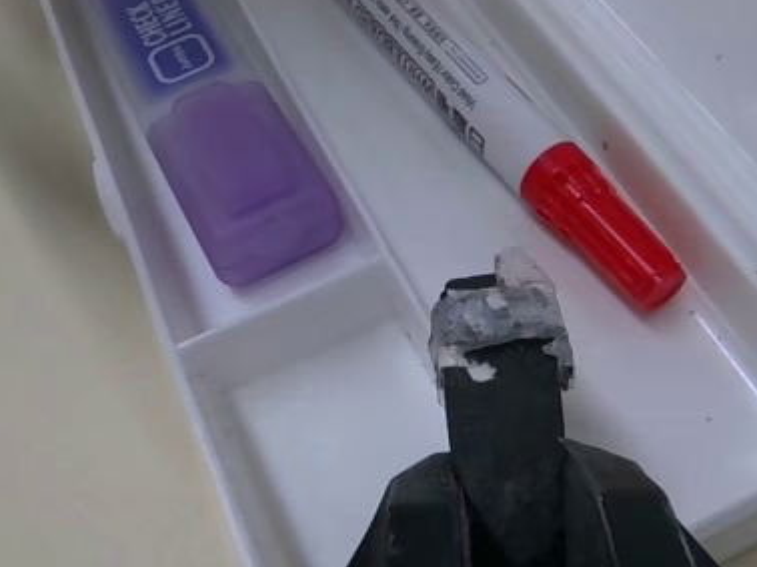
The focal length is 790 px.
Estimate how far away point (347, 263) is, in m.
0.146
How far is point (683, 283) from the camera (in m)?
0.132
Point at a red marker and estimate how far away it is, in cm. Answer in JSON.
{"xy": [461, 81], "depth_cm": 15.1}
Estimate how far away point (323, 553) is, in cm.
12.6
